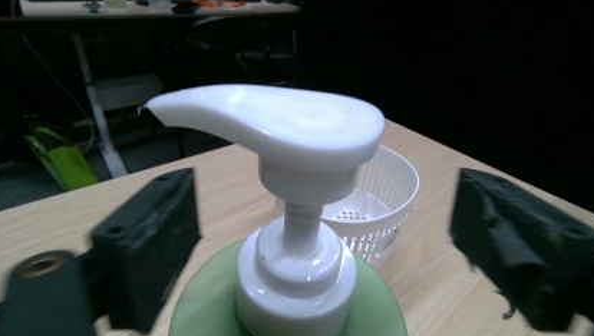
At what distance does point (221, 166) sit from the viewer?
0.501 m

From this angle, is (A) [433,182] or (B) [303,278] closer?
(B) [303,278]

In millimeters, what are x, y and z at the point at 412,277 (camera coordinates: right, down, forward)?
(129, 122, 345)

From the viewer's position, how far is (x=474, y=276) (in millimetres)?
351

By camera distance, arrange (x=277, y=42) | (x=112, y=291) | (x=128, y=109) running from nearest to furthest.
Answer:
(x=112, y=291), (x=277, y=42), (x=128, y=109)

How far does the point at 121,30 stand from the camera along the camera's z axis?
935mm

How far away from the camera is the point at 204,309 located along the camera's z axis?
0.104 metres

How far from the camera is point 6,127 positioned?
1.259m

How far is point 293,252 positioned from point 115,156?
175.2cm

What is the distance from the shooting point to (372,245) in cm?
29.3

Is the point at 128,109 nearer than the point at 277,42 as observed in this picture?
No

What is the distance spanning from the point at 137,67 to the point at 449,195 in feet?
6.089

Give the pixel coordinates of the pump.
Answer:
(271,128)

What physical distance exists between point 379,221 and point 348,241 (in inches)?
1.31

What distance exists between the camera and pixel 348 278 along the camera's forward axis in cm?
8.1

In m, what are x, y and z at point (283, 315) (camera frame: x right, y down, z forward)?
(-0.004, 0.039, 0.083)

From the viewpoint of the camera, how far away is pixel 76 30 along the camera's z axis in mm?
873

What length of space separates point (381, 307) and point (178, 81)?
4.466ft
